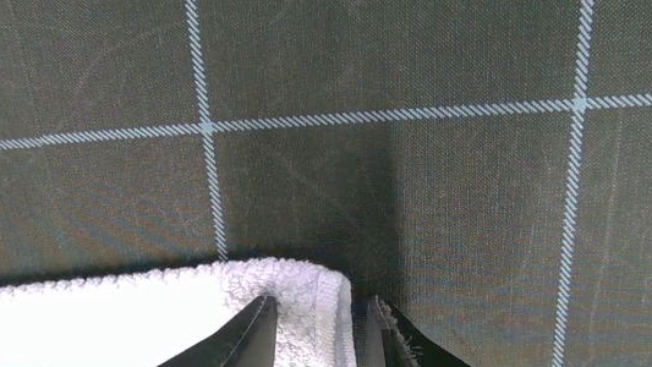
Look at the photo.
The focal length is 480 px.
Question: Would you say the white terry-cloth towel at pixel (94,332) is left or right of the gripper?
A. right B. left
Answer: B.

